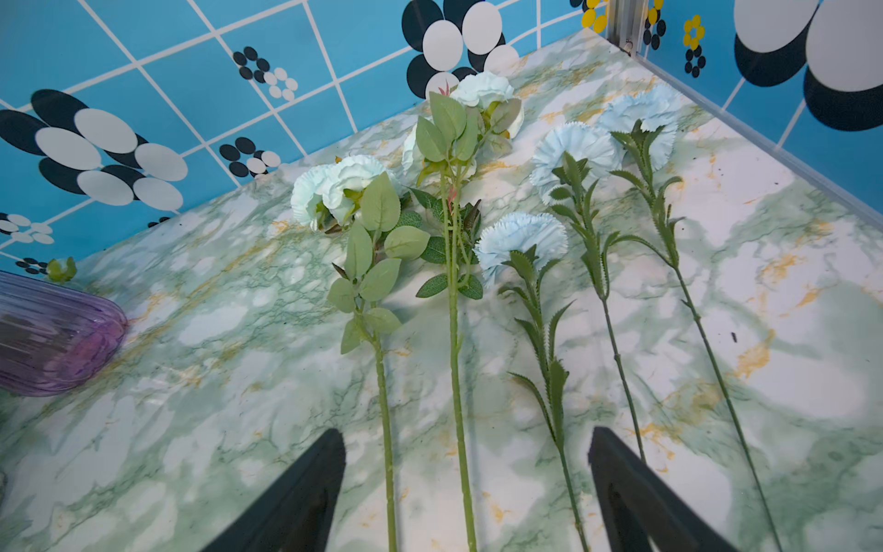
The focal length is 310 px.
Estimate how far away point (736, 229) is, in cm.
23.5
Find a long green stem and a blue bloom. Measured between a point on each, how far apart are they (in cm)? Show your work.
Long green stem: at (688, 301), depth ≈ 21.7 cm
Blue bloom: at (522, 231), depth ≈ 21.9 cm
Gap across the image ≈ 12.4 cm
Depth gap = 21.9 - 21.7 = 0.2 cm
Total distance = √(gap across the image² + depth gap²) = √(12.4² + 0.2²) = 12.4 cm
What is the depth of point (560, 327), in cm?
23.2
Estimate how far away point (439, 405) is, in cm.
22.5
